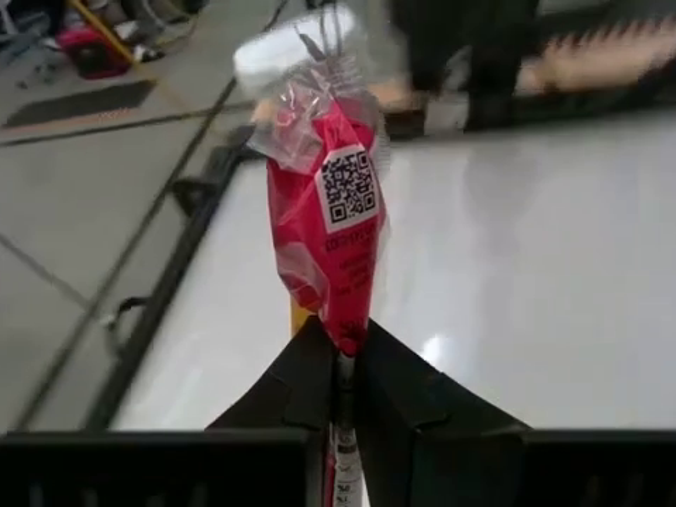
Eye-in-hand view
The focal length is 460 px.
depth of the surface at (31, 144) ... 3.05 m.
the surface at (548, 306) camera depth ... 0.41 m.
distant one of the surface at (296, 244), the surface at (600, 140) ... The surface at (600, 140).
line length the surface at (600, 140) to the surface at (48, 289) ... 2.15 m.
